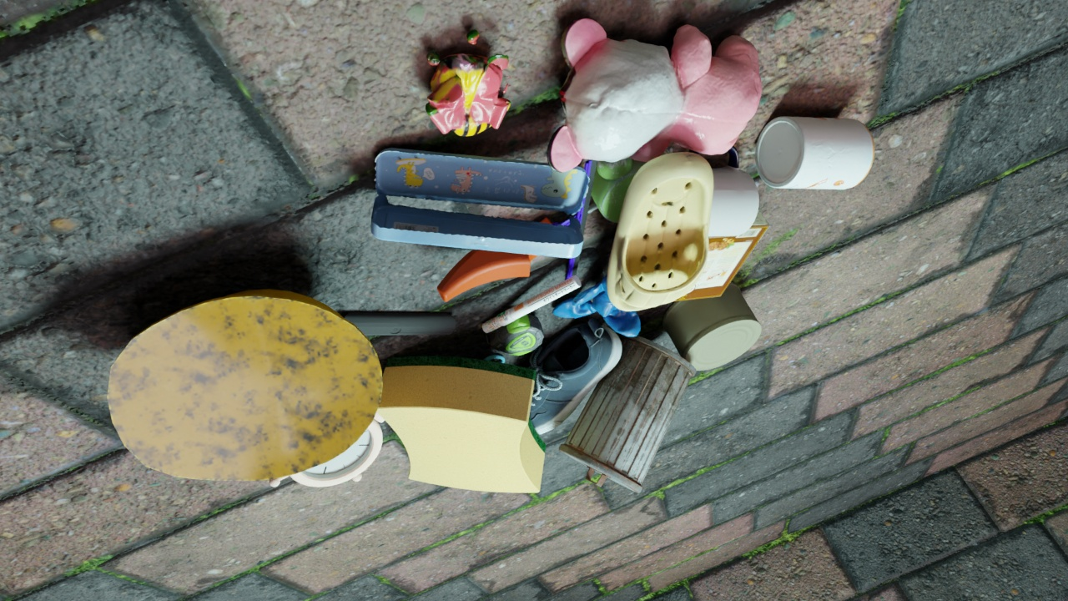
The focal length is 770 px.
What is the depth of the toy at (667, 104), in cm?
72.7
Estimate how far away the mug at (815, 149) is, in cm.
88.3
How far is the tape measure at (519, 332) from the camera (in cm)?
101.8
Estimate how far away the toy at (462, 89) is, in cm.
68.0
